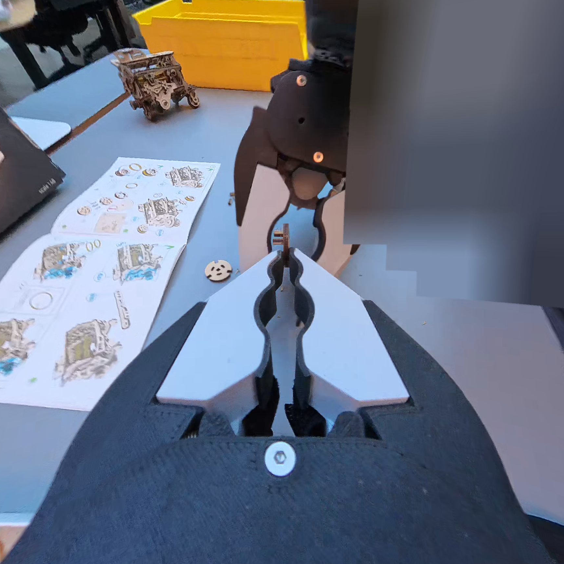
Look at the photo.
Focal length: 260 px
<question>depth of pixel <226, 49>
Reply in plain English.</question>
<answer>Pixel <226, 49> sits about 0.453 metres away.</answer>
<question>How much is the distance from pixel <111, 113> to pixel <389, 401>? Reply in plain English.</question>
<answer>My estimate is 0.590 metres.</answer>
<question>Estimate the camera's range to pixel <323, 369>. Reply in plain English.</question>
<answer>Looks like 0.071 metres.</answer>
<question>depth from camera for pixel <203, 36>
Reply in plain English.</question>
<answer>Somewhere near 0.442 metres.</answer>
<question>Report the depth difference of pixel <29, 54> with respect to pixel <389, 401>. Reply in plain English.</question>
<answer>by 1.691 metres</answer>
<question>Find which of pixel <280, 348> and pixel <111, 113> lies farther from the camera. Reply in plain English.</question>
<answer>That's pixel <111, 113>.</answer>
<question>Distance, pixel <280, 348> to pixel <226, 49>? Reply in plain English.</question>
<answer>Around 0.532 metres.</answer>
